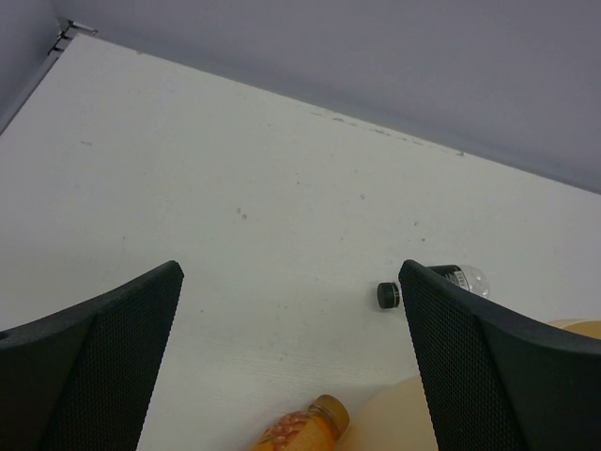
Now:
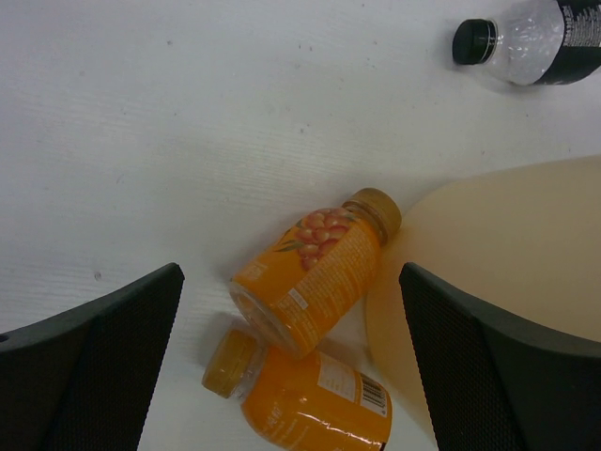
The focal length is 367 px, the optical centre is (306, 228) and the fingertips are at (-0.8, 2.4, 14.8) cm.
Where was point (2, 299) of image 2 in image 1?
out of view
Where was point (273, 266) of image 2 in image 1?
out of view
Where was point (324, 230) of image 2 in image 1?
[289, 425]
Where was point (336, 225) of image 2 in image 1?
[297, 421]
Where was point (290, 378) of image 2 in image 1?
out of view
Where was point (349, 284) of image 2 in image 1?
out of view
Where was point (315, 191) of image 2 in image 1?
[291, 401]
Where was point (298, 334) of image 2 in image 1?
out of view
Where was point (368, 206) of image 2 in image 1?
[323, 407]
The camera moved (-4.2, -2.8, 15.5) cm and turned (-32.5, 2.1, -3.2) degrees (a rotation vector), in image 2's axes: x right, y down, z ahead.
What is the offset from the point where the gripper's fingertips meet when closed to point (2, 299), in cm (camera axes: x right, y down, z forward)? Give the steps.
Match in image 1: out of view, so can't triangulate
Depth by eye ≈ 21.1 cm
Right of the camera ≈ -17.7 cm
Down from the camera ≈ 4.1 cm
Offset = (right, down, depth) − fingertips = (-17.7, 4.1, 21.1) − (-0.8, 2.4, 14.8) = (-16.9, 1.7, 6.3) cm
Between the fingers? no
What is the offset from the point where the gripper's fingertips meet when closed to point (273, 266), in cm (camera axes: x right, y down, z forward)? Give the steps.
Match in image 1: out of view, so can't triangulate
Depth by eye ≈ 20.3 cm
Right of the camera = (x − centre x) × depth ÷ focal length = (273 − 306) × 20.3 ÷ 367 = -1.8 cm
Down from the camera = (y − centre y) × depth ÷ focal length = (266 − 228) × 20.3 ÷ 367 = 2.1 cm
Offset = (right, down, depth) − fingertips = (-1.8, 2.1, 20.3) − (-0.8, 2.4, 14.8) = (-1.0, -0.3, 5.5) cm
Between the fingers? no
